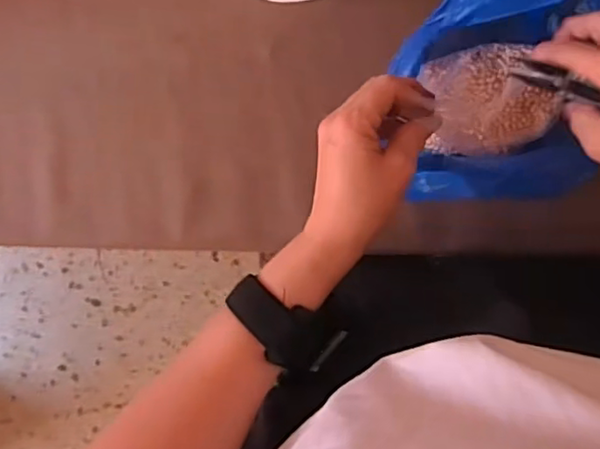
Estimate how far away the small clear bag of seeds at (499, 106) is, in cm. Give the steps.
Opposite edges: (433, 100), (563, 100)
Real size ~ 9.7 cm
Size in pixels = 563 - 433 = 130 px
Focal length ~ 620 px
Depth = focal length * real size / size in pixels = 620 * 9.7 / 130 = 46.3 cm
